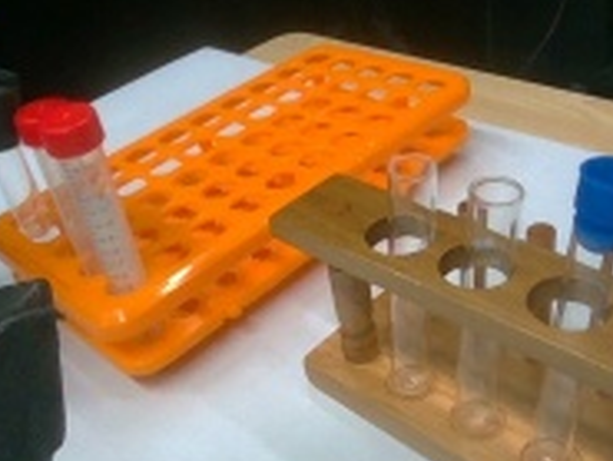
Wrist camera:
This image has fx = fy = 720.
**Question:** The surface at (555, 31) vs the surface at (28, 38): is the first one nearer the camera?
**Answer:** no

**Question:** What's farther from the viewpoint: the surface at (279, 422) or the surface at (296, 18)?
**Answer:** the surface at (296, 18)

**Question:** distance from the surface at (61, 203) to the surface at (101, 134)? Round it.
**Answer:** 4 cm

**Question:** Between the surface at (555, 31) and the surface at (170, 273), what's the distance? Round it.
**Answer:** 143 cm

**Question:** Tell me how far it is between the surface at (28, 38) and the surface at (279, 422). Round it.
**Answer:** 102 cm

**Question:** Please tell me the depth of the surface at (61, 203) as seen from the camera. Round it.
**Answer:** 28 cm

